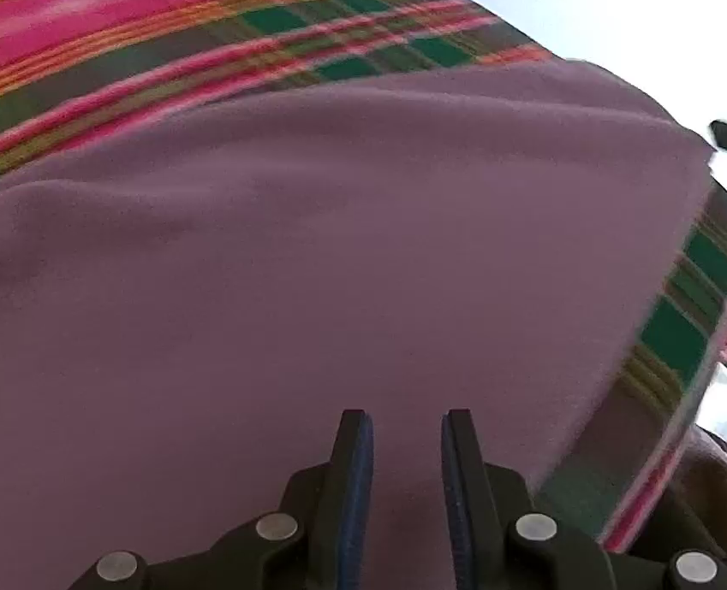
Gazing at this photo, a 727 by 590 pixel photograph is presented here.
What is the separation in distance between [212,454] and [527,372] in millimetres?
106

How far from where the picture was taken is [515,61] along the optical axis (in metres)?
0.340

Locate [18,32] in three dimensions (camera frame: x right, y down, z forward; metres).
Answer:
(-0.219, -0.160, 0.249)

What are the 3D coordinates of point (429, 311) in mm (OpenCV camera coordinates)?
(22, 6, 178)

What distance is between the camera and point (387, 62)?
295 millimetres

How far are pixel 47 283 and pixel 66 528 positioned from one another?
0.250ft

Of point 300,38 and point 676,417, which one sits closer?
point 676,417

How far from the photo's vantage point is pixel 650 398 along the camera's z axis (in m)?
0.189

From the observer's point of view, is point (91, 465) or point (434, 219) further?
point (434, 219)

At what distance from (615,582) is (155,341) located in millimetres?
134

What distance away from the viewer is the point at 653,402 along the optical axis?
0.188m

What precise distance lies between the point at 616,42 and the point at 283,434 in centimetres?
118.8

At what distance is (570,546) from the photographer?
7.4cm

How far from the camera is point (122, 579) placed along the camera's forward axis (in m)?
0.069

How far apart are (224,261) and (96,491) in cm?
8.3

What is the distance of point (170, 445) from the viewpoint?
0.134 meters

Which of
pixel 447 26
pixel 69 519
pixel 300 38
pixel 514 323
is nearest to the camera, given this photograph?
pixel 69 519

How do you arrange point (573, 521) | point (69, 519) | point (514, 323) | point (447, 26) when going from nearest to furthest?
point (69, 519) → point (573, 521) → point (514, 323) → point (447, 26)

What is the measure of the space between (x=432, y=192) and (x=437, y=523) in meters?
0.126

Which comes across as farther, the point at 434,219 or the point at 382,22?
the point at 382,22

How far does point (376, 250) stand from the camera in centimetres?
18.7

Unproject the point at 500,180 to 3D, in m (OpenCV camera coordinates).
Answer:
(0.059, -0.049, 0.221)

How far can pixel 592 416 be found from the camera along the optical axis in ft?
0.582
